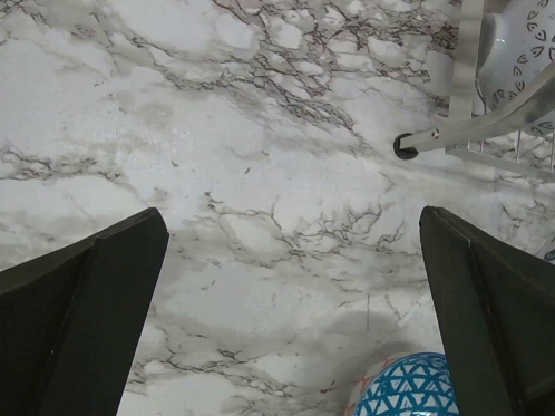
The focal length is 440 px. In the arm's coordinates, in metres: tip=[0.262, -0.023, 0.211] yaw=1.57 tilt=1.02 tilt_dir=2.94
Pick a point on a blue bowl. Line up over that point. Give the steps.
Blue bowl: pixel (412, 390)
Where the gripper would land: (225, 213)
Error right in the picture ≈ 0.129 m
Error up in the picture ≈ -0.128 m
Picture right, in the arm's axes = (cos(yaw), sin(yaw)) = (cos(1.57), sin(1.57)) = (0.001, 1.000)
Picture up, in the arm's axes = (-sin(yaw), cos(yaw)) = (-1.000, 0.001)
Move = error right × picture right + error up × picture up = 0.129 × (0.001, 1.000) + (-0.128) × (-1.000, 0.001) = (0.128, 0.129) m
Target = tip + move = (0.262, -0.023) + (0.128, 0.129) = (0.390, 0.106) m
Distance to move = √(0.128² + 0.129²) = 0.182 m
Lined up already (within 0.02 m)? 0.182 ≥ 0.02, so no
